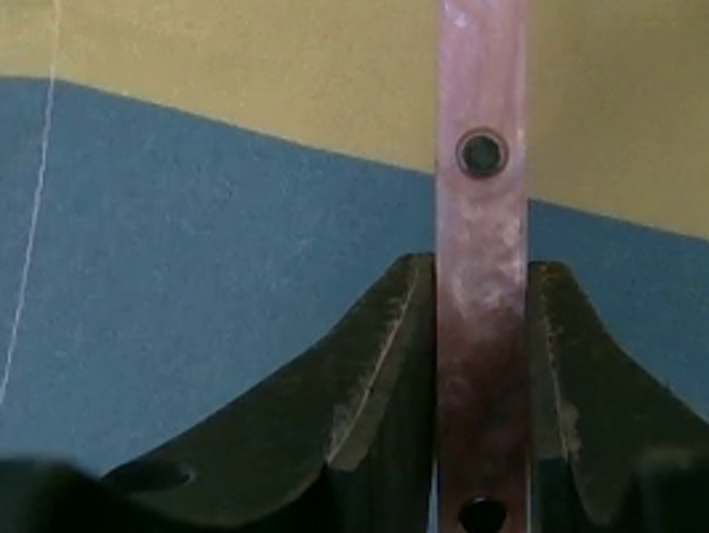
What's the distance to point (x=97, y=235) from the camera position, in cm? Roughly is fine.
Estimated at 21 centimetres.
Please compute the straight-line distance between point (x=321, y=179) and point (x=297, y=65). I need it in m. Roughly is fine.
approx 0.02 metres
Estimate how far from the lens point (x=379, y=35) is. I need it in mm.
189 millimetres, roughly.
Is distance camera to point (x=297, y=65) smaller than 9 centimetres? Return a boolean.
False
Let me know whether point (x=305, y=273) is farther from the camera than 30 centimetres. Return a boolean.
False
